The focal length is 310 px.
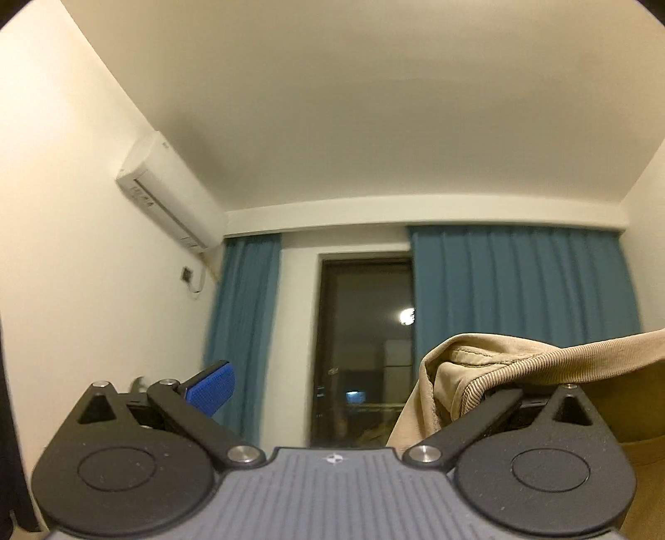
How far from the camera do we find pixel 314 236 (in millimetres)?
2472

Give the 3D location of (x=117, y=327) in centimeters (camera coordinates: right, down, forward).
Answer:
(-125.1, 22.7, 144.7)

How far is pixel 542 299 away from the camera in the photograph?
5.436 ft

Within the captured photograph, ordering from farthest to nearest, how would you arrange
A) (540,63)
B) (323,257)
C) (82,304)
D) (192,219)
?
(323,257) > (192,219) > (82,304) > (540,63)

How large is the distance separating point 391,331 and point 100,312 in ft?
6.168

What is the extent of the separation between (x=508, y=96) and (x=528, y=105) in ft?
0.451

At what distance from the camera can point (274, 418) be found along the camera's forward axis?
2079 millimetres

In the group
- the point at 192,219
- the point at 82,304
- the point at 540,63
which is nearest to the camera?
the point at 540,63

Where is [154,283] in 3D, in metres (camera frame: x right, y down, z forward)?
(-1.183, -0.031, 1.778)

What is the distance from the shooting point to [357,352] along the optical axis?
2189 millimetres

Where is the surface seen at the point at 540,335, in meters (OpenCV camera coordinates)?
(1.234, 0.289, 1.584)

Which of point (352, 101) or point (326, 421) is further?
point (326, 421)

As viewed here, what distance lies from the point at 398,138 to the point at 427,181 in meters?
0.435

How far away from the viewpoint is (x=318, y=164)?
74.64 inches

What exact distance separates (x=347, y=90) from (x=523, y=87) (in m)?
0.923

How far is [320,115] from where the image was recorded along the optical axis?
1.516 m

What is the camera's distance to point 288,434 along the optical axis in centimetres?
201.6

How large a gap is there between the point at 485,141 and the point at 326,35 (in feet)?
3.513

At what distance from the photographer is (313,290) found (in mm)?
2358

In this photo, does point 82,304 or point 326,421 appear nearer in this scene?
point 82,304

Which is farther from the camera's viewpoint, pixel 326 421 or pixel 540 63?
pixel 326 421

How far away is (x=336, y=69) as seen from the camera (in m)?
1.227

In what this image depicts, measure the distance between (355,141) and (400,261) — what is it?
97.7cm
